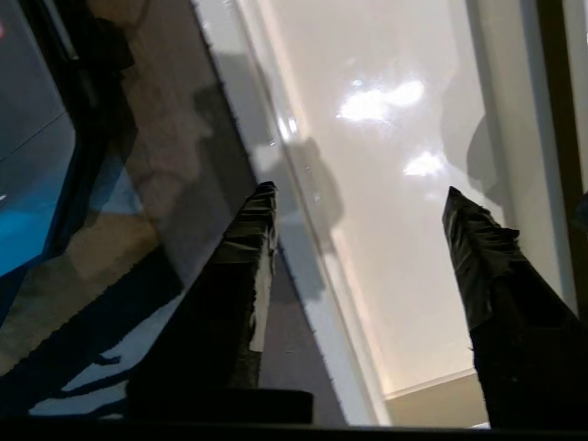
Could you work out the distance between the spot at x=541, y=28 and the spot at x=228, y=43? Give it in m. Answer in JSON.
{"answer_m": 0.203}
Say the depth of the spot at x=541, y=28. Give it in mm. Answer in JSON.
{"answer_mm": 245}
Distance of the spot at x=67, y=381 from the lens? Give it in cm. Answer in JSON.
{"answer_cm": 76.9}
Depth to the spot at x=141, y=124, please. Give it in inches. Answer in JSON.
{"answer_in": 24.8}
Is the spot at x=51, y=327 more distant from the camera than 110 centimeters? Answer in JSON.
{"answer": false}
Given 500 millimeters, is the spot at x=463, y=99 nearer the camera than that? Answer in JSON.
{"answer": true}
